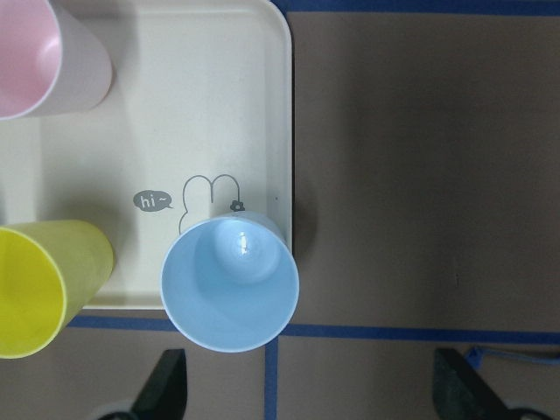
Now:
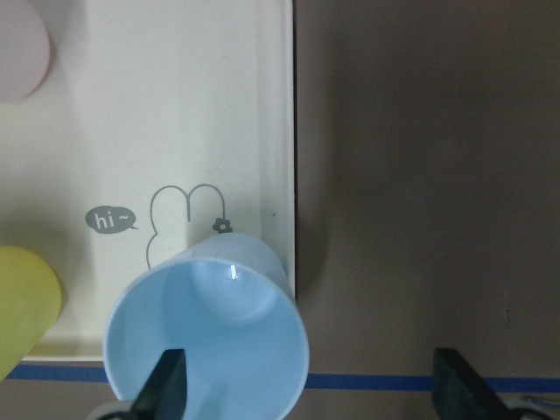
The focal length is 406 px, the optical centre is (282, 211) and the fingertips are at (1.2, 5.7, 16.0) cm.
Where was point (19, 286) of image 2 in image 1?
[88, 246]
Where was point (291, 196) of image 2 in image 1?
[289, 184]
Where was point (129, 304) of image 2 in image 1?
[175, 253]
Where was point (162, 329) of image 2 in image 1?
[194, 278]
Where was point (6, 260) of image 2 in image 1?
[77, 228]
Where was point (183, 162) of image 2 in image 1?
[208, 157]
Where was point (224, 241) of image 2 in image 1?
[239, 214]
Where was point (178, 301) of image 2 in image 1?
[205, 260]
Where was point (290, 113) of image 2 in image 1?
[289, 121]
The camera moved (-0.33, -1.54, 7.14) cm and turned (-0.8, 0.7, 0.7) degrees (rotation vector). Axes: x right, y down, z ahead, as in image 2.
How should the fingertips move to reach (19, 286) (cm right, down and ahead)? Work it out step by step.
In image 1: (88, 246)
Lens distortion: small
Without the rotation = (88, 246) rotated by (0.8, -0.7, -0.7) degrees = (83, 243)
Parallax in x = 83 − 19 = 64 px
Pixels from centre = 83 − 282 = -199 px
Depth = (focal length × move right − pixels from centre × move ahead) / parallax = (406 × (-0.33) − (-199) × 7.14) / 64 = (-133.98 − (-1420.86)) / 64 = 1286.88 / 64 = 20.1 cm
Right of the camera = (x − centre x) × depth / focal length = (19 − 282) × 20.1 / 406 = -13.0 cm
Down from the camera = (y − centre y) × depth / focal length = (286 − 211) × 20.1 / 406 = 3.7 cm
From the fingertips = (right, down, depth) − fingertips = (-13.0, 3.7, 20.1) − (1.2, 5.7, 16.0) = (-14.2, -2.0, 4.1) cm
Between the fingers? no
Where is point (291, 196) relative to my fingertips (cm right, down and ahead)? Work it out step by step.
In image 1: (289, 184)
Lens distortion: small
Without the rotation = (289, 184) rotated by (0.8, -0.7, -0.7) degrees = (284, 178)
Parallax in y = 178 − 196 = -18 px
Pixels from centre = 178 − 211 = -33 px
Depth = (focal length × move down − pixels from centre × move ahead) / parallax = (406 × (-1.54) − (-33) × 7.14) / (-18) = (-625.24 − (-235.62)) / (-18) = -389.62 / (-18) = 21.6 cm
Right of the camera = (x − centre x) × depth / focal length = (291 − 282) × 21.6 / 406 = 0.5 cm
Down from the camera = (y − centre y) × depth / focal length = (196 − 211) × 21.6 / 406 = -0.8 cm
From the fingertips = (right, down, depth) − fingertips = (0.5, -0.8, 21.6) − (1.2, 5.7, 16.0) = (-0.7, -6.5, 5.6) cm
Between the fingers? no
